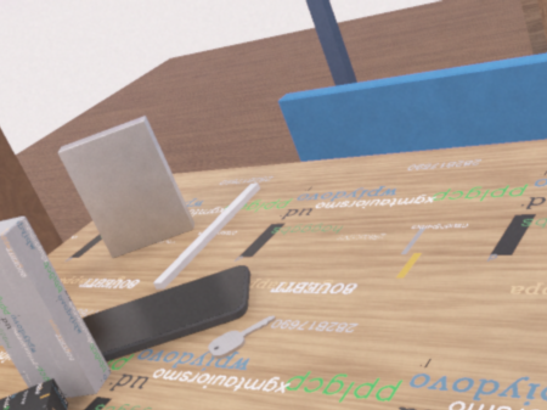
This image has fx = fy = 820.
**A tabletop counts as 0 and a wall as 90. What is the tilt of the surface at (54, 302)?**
90°.

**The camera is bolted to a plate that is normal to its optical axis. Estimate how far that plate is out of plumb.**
22°.

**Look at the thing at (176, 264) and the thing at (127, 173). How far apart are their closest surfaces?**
2.6 cm.

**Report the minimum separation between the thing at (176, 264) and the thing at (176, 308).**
1.7 cm.

